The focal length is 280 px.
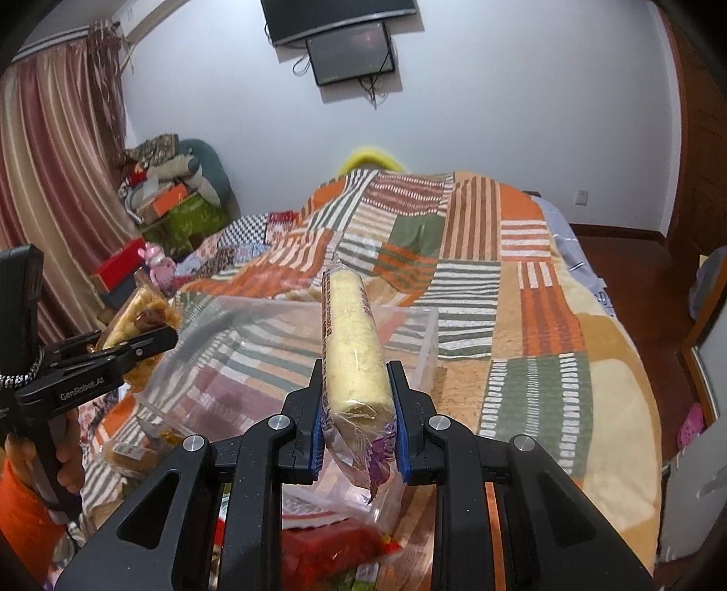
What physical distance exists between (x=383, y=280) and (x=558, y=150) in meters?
1.422

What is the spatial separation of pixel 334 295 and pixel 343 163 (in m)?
1.481

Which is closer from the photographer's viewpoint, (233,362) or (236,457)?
(236,457)

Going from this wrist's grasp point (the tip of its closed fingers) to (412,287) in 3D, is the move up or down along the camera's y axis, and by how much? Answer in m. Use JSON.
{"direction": "up", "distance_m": 0.061}

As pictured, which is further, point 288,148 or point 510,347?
point 288,148

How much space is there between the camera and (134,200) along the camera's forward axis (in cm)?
128.4

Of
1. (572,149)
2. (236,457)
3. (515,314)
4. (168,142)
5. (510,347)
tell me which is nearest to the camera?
(236,457)

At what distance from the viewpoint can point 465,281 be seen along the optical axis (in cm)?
45.7

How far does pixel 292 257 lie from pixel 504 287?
0.387 meters

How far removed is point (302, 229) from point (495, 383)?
1.657ft

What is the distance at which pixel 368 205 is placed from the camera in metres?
0.583

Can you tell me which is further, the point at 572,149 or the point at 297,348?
the point at 572,149

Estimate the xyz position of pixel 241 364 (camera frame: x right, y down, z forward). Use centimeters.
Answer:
(-13.8, 7.6, 31.6)

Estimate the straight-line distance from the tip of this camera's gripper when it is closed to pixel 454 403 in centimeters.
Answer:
13.1

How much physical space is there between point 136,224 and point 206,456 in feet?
6.288

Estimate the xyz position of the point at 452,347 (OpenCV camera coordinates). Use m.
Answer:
(0.107, 0.050, 0.294)

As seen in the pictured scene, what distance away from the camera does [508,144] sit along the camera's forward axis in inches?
44.46

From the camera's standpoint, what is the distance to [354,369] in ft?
0.299

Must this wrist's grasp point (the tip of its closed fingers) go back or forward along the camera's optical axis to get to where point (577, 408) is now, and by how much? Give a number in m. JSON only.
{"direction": "forward", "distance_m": 0.033}

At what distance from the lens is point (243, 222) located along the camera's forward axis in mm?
1023

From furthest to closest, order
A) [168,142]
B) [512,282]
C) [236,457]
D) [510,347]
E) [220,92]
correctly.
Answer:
1. [168,142]
2. [220,92]
3. [512,282]
4. [510,347]
5. [236,457]

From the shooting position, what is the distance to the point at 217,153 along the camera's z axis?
1449 millimetres

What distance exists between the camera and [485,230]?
51.1 cm

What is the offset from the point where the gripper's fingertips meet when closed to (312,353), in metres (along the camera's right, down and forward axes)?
(-0.050, 0.022, 0.186)

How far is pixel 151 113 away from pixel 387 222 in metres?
2.051

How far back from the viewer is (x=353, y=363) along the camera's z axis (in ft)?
0.306

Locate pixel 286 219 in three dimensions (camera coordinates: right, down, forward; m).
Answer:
(-0.257, -0.305, 0.990)
